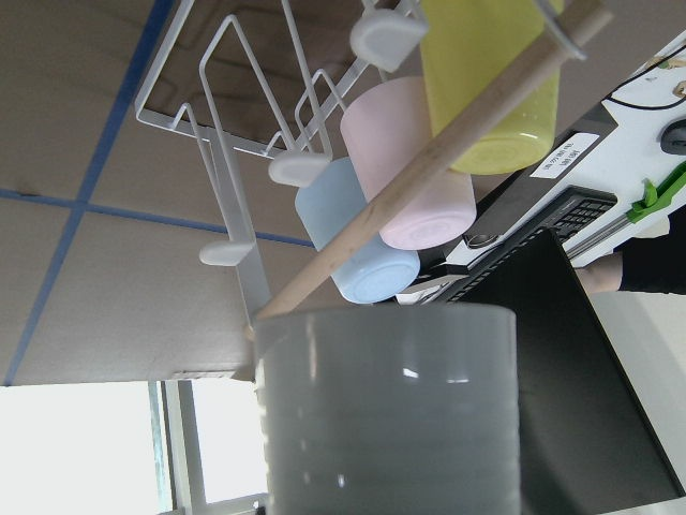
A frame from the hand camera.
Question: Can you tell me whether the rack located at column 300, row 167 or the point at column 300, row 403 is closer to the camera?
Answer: the point at column 300, row 403

